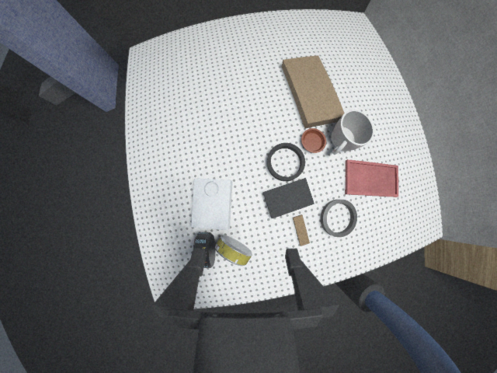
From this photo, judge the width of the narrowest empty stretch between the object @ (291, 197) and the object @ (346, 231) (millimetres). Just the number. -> 30
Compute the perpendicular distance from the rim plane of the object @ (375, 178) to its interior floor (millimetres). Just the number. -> 9
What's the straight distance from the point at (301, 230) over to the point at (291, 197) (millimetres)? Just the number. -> 85
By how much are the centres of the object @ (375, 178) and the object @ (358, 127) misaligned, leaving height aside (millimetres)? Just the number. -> 139
